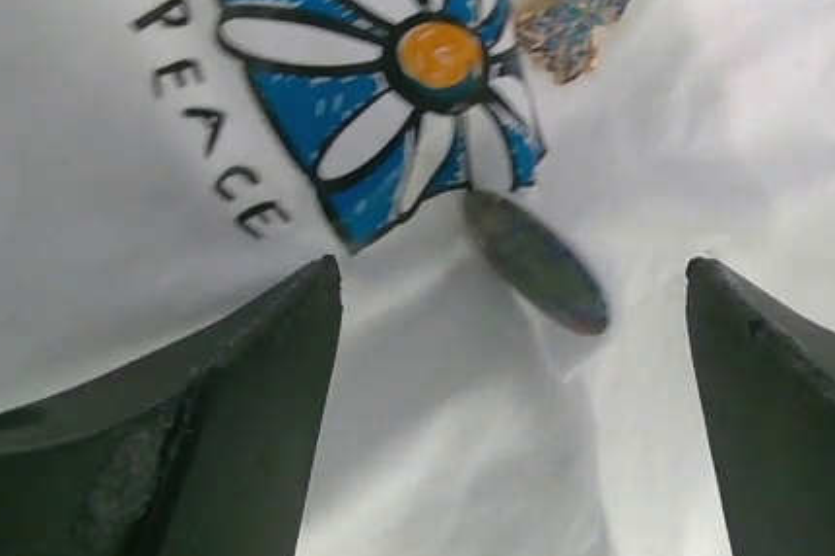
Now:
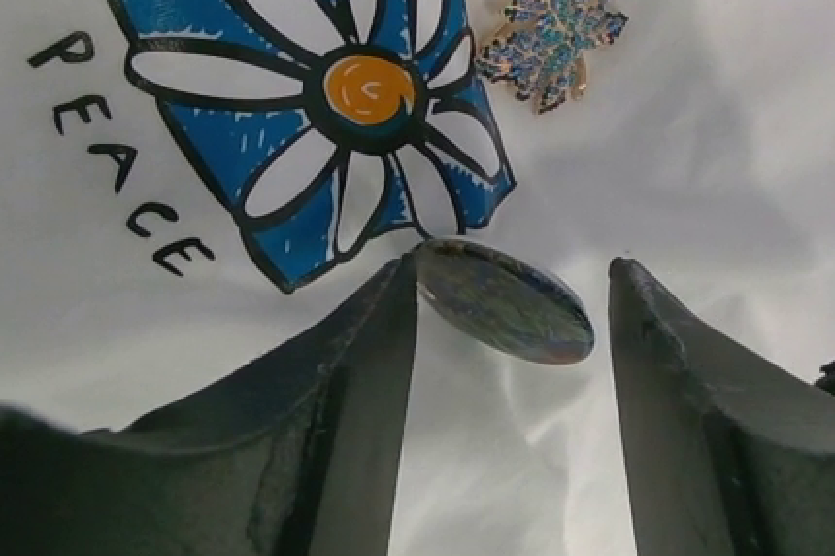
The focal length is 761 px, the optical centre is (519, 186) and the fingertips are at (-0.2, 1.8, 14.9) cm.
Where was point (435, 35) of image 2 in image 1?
[496, 6]
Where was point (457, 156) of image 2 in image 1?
[513, 118]
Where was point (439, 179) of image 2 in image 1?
[499, 140]
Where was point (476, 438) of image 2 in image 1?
[521, 385]
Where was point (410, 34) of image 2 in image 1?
[475, 4]
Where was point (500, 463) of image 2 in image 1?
[542, 408]
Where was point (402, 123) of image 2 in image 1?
[470, 86]
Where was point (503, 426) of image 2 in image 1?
[543, 374]
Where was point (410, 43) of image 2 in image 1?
[475, 13]
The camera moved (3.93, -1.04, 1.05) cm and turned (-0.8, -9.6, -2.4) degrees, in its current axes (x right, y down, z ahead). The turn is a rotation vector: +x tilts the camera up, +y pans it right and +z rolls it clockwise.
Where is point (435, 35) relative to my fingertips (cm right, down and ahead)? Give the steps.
Same point in image 1: (496, 6)
Lens distortion: small
Without the rotation = (496, 6) rotated by (0.8, 9.6, 2.4) degrees = (632, -5)
Parallax in x = 632 - 435 = 197 px
Pixels from centre = 632 - 519 = 113 px
Depth = (focal length * move right - pixels from centre * move ahead) / parallax = (761 * 3.93 - 113 * 1.05) / 197 = (2990.73 - 118.65) / 197 = 2872.08 / 197 = 14.6 cm
Right of the camera = (x - centre x) * depth / focal length = (435 - 519) * 14.6 / 761 = -1.6 cm
Down from the camera = (y - centre y) * depth / focal length = (35 - 186) * 14.6 / 761 = -2.9 cm
From the fingertips = (right, down, depth) - fingertips = (-1.6, -2.9, 14.6) - (-0.2, 1.8, 14.9) = (-1.4, -4.7, -0.3) cm
Would closing now pinch that exact spot? no
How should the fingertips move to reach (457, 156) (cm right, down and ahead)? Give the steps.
Same point in image 1: (513, 118)
Lens distortion: small
Without the rotation = (513, 118) rotated by (0.8, 9.6, 2.4) degrees = (645, 109)
Parallax in x = 645 - 457 = 188 px
Pixels from centre = 645 - 519 = 126 px
Depth = (focal length * move right - pixels from centre * move ahead) / parallax = (761 * 3.93 - 126 * 1.05) / 188 = (2990.73 - 132.3) / 188 = 2858.43 / 188 = 15.2 cm
Right of the camera = (x - centre x) * depth / focal length = (457 - 519) * 15.2 / 761 = -1.2 cm
Down from the camera = (y - centre y) * depth / focal length = (156 - 186) * 15.2 / 761 = -0.6 cm
From the fingertips = (right, down, depth) - fingertips = (-1.2, -0.6, 15.2) - (-0.2, 1.8, 14.9) = (-1.0, -2.4, 0.3) cm
Would closing now pinch that exact spot? no
